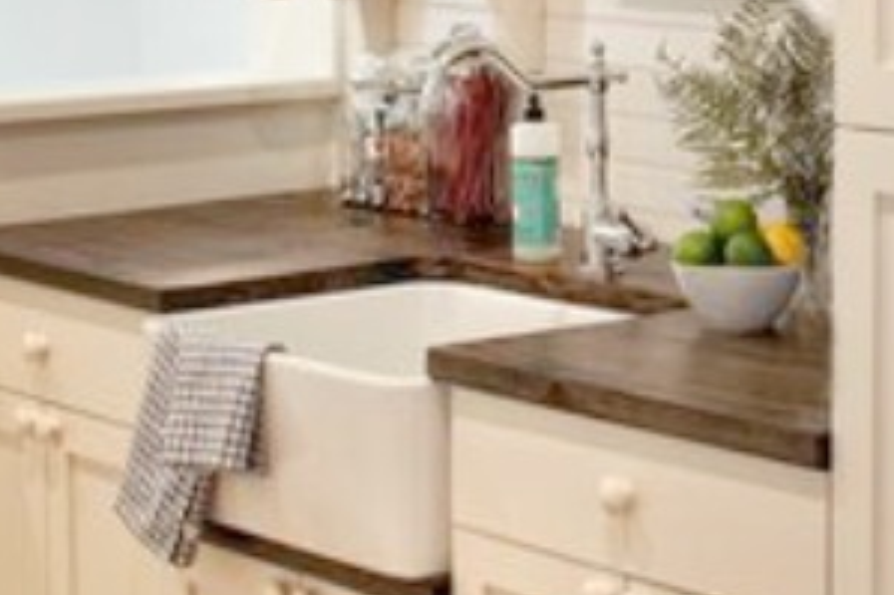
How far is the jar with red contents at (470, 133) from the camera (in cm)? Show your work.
Edges: (473, 54), (462, 231)
Actual span ≈ 23.3 cm
Apparent span = √((473 - 462)² + (231 - 54)²) = 177 px
Focal length ≈ 2970 px
Distance = focal length × actual span / apparent span = 2970 × 23.3 / 177 = 391.0 cm
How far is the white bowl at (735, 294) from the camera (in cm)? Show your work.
Edges: (674, 278), (799, 281)
Actual span ≈ 13.0 cm
Apparent span = √((799 - 674)² + (281 - 278)²) = 125 px
Distance = focal length × actual span / apparent span = 2970 × 13.0 / 125 = 308.9 cm
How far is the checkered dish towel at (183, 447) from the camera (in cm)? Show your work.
Edges: (223, 340), (169, 564)
Actual span ≈ 25.9 cm
Apparent span = √((223 - 169)² + (564 - 340)²) = 230 px
Distance = focal length × actual span / apparent span = 2970 × 25.9 / 230 = 334.4 cm
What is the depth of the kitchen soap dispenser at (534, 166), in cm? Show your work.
Edges: (533, 90), (535, 262)
Actual span ≈ 21.0 cm
Apparent span = √((535 - 533)² + (262 - 90)²) = 172 px
Distance = focal length × actual span / apparent span = 2970 × 21.0 / 172 = 362.6 cm
